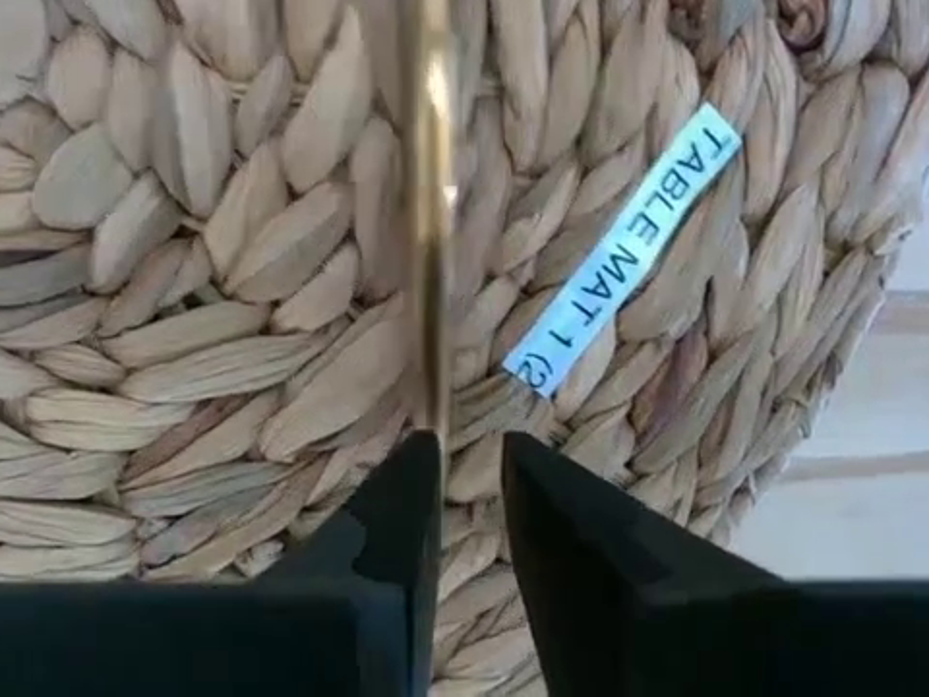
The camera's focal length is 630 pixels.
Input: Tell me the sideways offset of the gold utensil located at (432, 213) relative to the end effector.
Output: left: 0.8cm
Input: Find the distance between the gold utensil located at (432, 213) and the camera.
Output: 12.2cm
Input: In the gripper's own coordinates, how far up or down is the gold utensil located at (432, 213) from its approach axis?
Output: up: 3.9cm
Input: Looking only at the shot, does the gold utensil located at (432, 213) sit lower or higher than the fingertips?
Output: higher
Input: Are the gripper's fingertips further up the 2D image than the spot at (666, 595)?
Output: yes
